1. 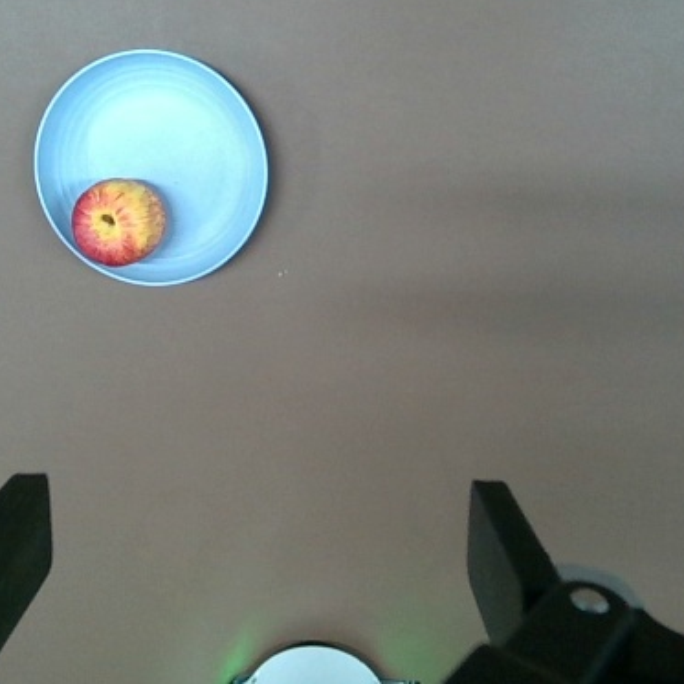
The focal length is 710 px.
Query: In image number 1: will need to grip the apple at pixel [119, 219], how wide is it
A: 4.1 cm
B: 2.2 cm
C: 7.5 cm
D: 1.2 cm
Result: C
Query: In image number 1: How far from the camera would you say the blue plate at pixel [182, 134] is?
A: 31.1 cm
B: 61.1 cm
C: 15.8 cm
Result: B
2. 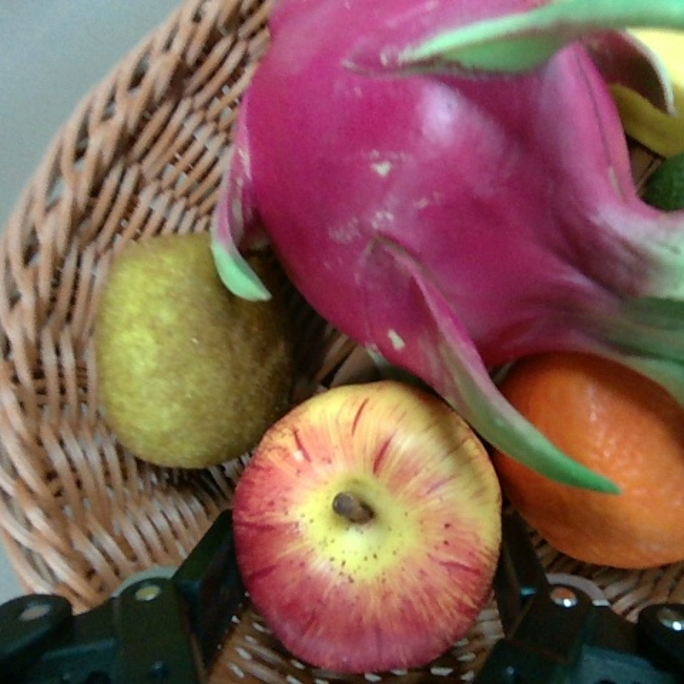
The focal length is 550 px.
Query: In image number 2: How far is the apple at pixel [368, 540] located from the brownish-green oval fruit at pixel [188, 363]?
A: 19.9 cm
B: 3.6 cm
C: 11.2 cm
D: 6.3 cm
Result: D
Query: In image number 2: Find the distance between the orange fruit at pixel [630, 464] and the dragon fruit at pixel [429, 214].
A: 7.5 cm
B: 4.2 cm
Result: A
